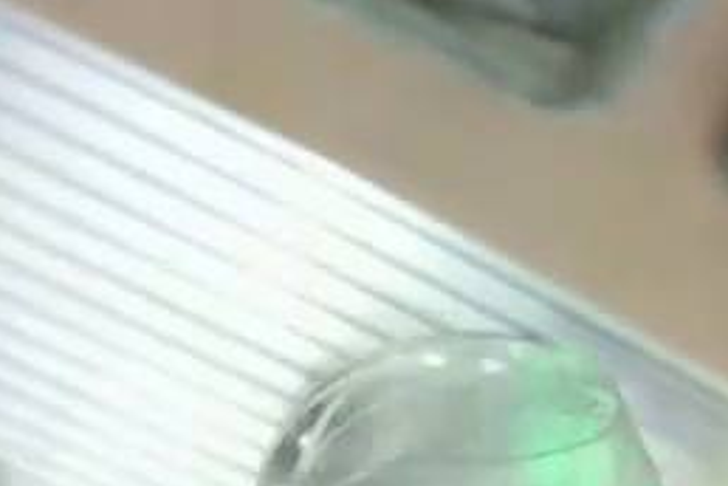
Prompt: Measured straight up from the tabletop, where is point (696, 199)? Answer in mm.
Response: 0

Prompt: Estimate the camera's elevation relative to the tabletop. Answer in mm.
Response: 475

